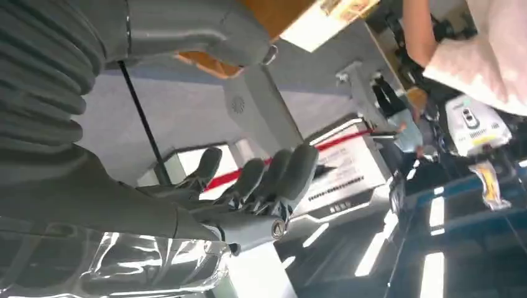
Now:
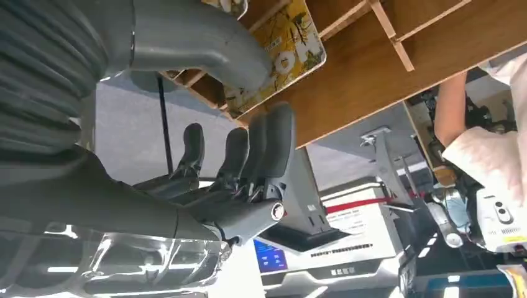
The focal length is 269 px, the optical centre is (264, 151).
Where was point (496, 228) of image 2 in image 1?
[466, 134]
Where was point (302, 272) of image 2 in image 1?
[304, 215]
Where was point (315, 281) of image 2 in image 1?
[316, 221]
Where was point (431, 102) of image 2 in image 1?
[396, 25]
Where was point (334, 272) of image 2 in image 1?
[332, 209]
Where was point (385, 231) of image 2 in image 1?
[373, 161]
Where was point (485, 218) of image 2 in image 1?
[455, 128]
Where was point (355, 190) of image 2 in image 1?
[339, 130]
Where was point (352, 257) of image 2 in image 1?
[346, 192]
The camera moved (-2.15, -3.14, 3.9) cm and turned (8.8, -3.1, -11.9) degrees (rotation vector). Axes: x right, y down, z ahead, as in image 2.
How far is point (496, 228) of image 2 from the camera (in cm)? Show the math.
Same point in image 1: (466, 134)
Lens distortion: small
Corrected for the turn = (466, 134) rotated by (-8.8, 3.1, 11.9) degrees = (488, 221)
Shift in x = 488 - 496 = -8 px, too small to triangulate
Estimated depth ≈ 153.0 cm
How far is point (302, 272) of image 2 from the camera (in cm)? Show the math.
Same point in image 1: (304, 215)
Lens distortion: small
Corrected for the turn = (304, 215) rotated by (-8.8, 3.1, 11.9) degrees = (302, 270)
Shift in y = 270 - 272 = -2 px, too small to triangulate
Estimated depth ≈ 600.1 cm
